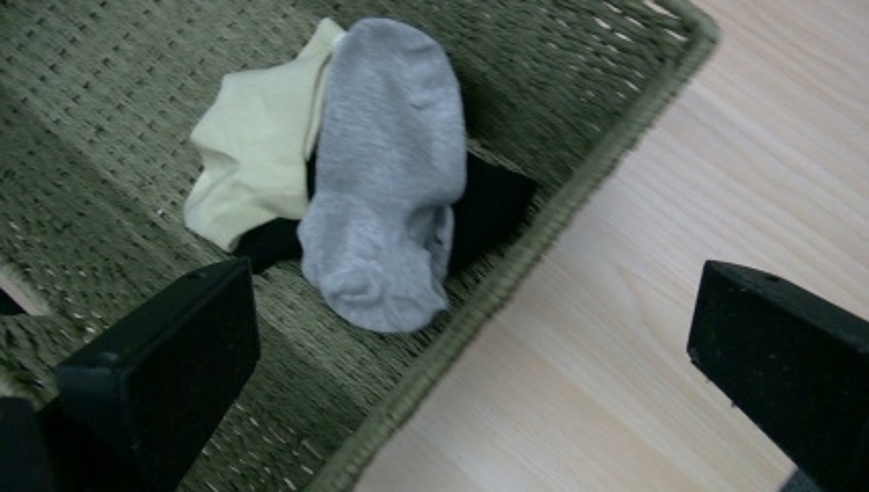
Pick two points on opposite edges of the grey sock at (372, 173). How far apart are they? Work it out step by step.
Real span ≈ 7.0 cm
Edges: (318, 166), (463, 186)
Apparent span = √((463 − 318)² + (186 − 166)²) = 146 px
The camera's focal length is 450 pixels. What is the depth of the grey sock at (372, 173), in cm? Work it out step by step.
Depth = focal length × real span / apparent span = 450 × 7.0 / 146 = 21.6 cm
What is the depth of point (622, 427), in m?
0.257
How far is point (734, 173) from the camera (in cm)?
26.3
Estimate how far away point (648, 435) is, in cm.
25.5
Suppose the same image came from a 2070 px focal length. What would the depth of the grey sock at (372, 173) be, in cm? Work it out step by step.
Depth = focal length × real span / apparent span = 2070 × 7.0 / 146 = 99.2 cm
